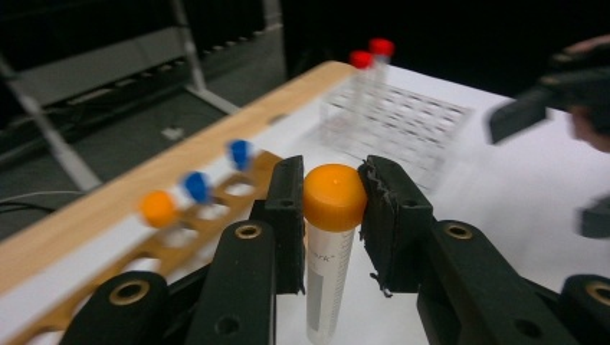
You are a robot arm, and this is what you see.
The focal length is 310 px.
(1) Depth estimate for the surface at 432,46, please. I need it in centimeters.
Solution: The depth is 103.0 cm.
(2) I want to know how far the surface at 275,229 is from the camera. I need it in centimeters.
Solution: 7.6 cm or so.
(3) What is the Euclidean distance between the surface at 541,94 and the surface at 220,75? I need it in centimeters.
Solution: approx 203.0 cm
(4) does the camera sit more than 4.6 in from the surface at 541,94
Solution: yes
